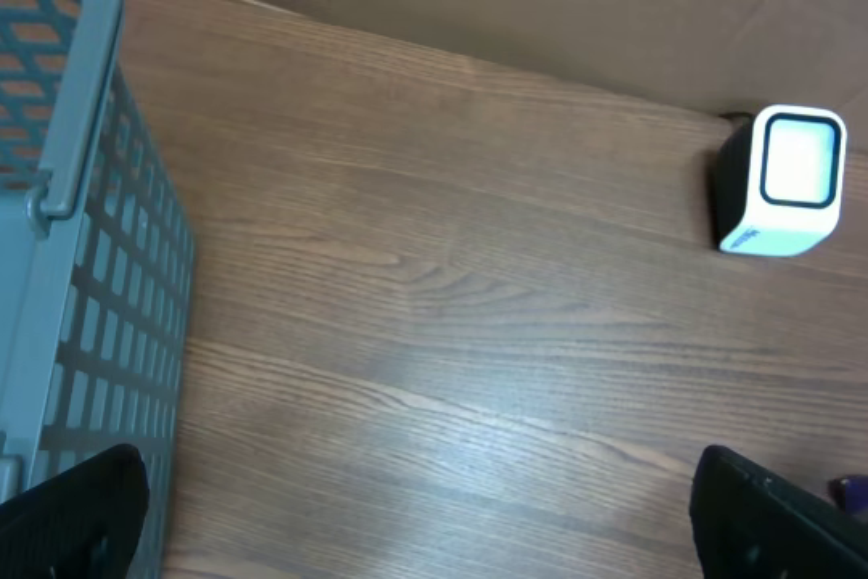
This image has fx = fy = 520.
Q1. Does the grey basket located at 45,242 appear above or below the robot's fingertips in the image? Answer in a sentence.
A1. The grey basket located at 45,242 appears above the robot's fingertips in the image.

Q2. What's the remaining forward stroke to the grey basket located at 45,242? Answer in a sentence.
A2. Moving straight along its axis, the tool tip reaches the level of the grey basket located at 45,242 after 4.9 inches.

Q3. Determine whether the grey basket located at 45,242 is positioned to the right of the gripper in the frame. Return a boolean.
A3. false

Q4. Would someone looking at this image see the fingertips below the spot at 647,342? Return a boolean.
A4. True.

